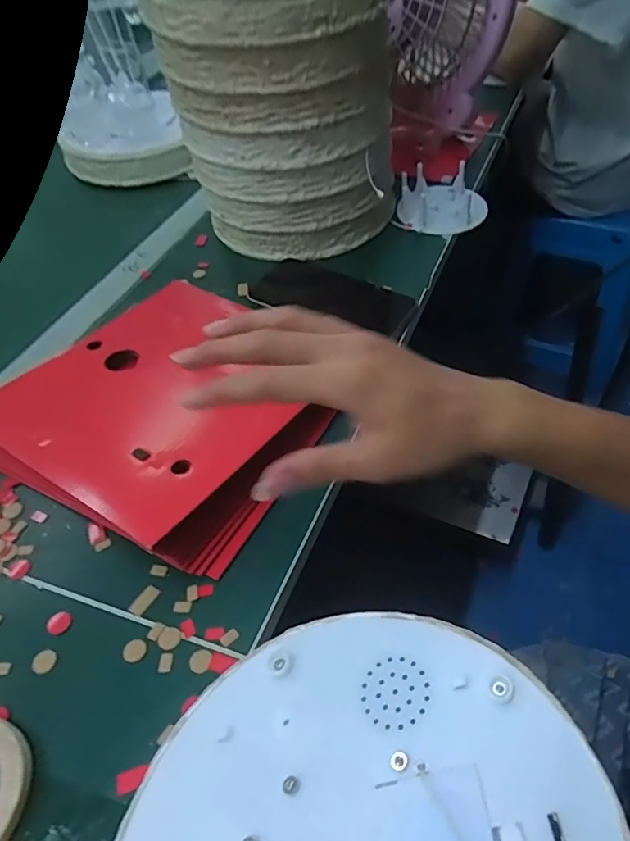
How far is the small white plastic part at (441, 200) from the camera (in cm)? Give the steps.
Edge pixels: (395, 208), (488, 207)
Physical size ≈ 10.8 cm
Apparent size = √((488 - 395)² + (208 - 207)²) = 93 px
Focal length ≈ 500 px
Depth = focal length · physical size / apparent size = 500 · 10.8 / 93 = 58.1 cm
